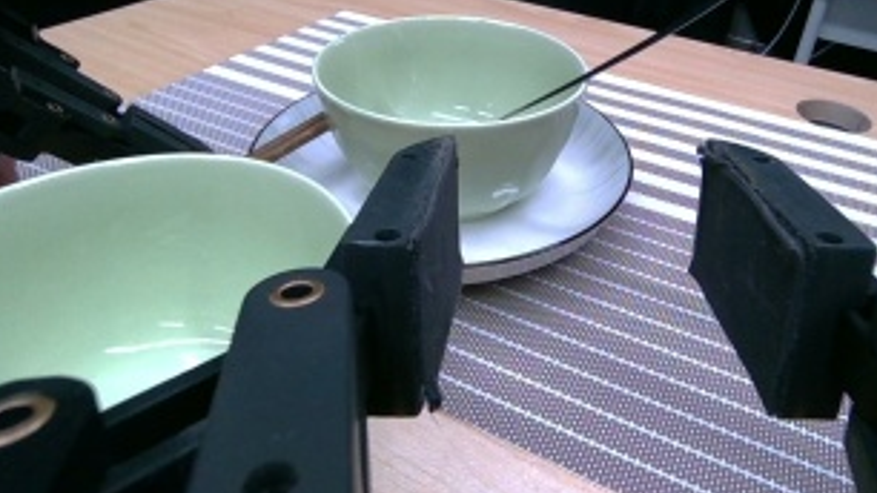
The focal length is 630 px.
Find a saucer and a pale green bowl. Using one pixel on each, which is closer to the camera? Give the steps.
Saucer: pixel (523, 236), depth ≈ 28.3 cm
Pale green bowl: pixel (422, 78), depth ≈ 33.3 cm
Compare the depths: 28.3 < 33.3
Closer: saucer
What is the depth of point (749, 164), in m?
0.094
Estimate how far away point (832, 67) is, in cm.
204.2
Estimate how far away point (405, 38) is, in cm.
32.4
